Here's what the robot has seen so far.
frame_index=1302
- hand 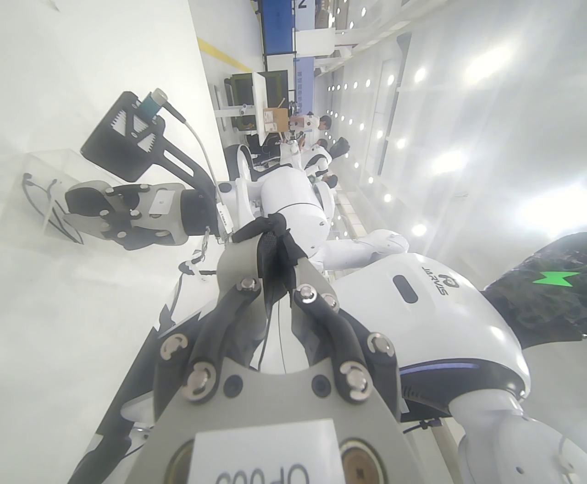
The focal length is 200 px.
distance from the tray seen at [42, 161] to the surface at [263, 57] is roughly 602 cm
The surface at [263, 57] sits 465 cm from the camera.
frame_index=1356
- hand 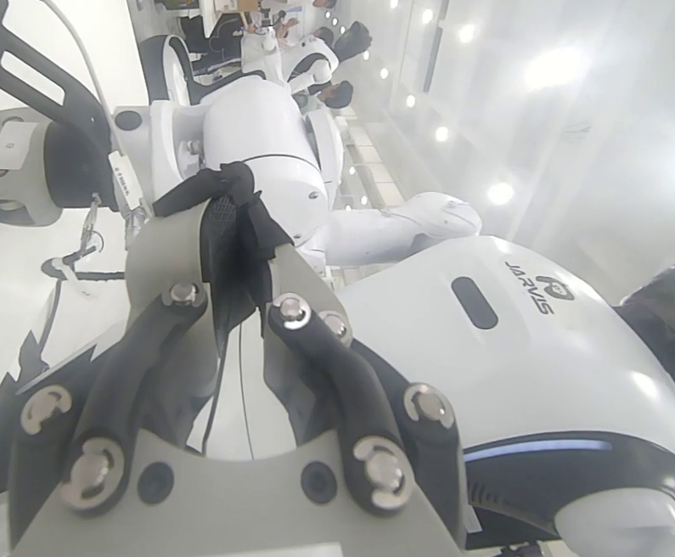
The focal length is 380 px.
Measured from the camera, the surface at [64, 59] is 38 cm away.
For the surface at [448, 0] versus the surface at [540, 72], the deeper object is the surface at [448, 0].
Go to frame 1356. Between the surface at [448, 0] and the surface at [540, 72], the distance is 185 cm.
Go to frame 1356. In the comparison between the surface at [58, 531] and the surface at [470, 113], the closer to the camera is the surface at [58, 531].
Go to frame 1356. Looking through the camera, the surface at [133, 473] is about 6 cm away.
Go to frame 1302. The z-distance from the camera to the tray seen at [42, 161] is 22 cm.
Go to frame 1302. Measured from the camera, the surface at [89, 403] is 25 cm away.
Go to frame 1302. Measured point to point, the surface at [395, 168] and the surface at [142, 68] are 594 cm apart.
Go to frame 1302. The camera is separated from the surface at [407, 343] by 36 cm.
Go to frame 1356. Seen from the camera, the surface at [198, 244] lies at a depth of 10 cm.
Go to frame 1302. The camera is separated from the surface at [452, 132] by 378 cm.
